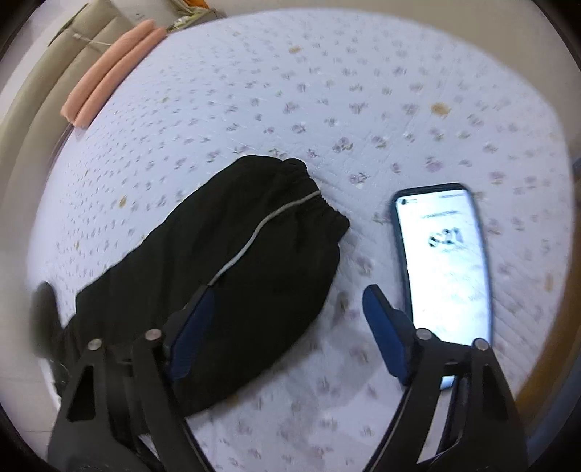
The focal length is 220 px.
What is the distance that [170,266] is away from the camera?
0.607ft

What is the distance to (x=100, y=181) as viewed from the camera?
35.0 cm

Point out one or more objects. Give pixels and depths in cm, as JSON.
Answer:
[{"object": "lit phone", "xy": [442, 268], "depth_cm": 13.4}]

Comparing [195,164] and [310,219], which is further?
[195,164]

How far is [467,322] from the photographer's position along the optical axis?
11.7cm

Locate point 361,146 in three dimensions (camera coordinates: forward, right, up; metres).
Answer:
(0.187, 0.069, 0.081)

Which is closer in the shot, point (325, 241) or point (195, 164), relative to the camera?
point (325, 241)

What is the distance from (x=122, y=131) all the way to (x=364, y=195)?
53.7 cm

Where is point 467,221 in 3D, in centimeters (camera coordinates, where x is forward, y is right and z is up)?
(13.5, 14.5, 1.0)

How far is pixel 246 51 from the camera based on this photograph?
302 millimetres

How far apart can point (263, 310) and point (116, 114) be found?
0.728 meters

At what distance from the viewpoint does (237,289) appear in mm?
153

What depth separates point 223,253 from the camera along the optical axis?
16.5 centimetres

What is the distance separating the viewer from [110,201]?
306 mm

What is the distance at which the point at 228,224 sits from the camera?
170 millimetres

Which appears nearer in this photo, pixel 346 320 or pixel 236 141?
pixel 346 320

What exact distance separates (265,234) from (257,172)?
49mm

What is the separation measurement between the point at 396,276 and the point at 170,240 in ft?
0.647
